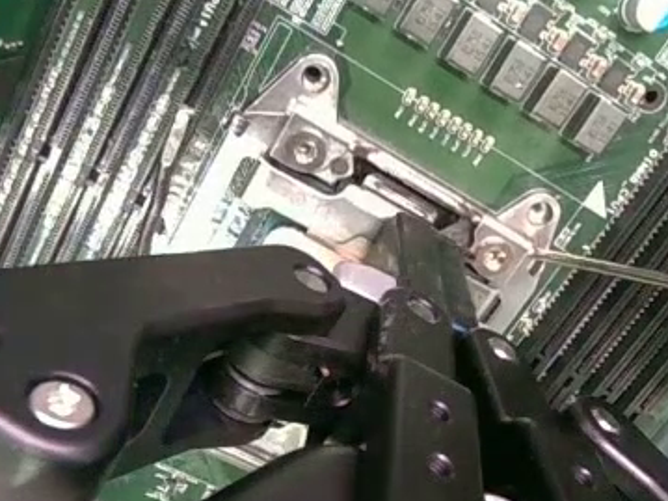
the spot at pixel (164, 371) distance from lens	0.093 m
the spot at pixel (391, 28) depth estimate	0.149 m
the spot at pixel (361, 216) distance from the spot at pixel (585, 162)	0.050 m
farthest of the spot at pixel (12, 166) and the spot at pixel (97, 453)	the spot at pixel (12, 166)
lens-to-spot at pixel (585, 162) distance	0.159 m
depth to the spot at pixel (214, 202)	0.159 m
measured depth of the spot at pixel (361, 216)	0.157 m
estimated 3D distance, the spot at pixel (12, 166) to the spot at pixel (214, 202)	0.042 m
